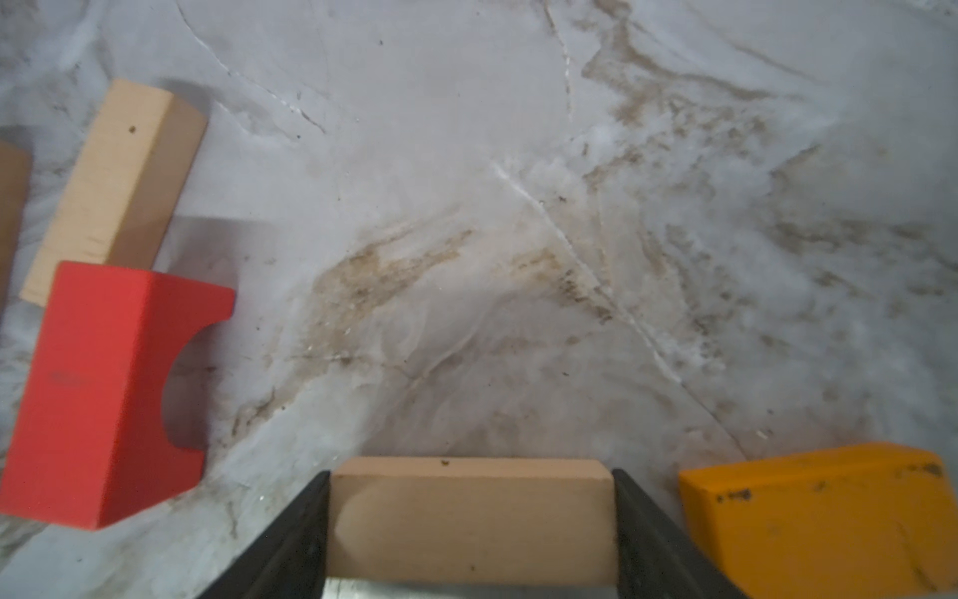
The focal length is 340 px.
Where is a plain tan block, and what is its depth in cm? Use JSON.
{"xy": [470, 520], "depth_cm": 8.6}
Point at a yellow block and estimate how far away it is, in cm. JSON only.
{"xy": [836, 522], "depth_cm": 8.1}
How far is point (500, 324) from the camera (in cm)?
10.8
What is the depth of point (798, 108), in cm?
10.9
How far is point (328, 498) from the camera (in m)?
0.087
